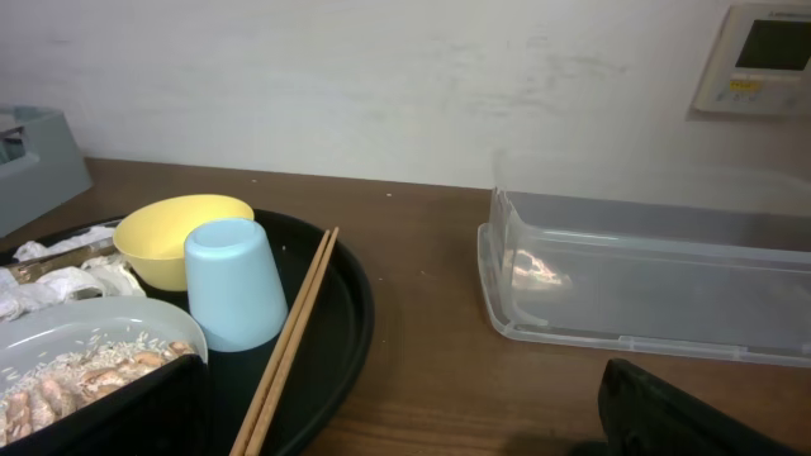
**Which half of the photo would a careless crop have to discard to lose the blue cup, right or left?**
left

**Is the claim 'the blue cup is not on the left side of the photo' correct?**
no

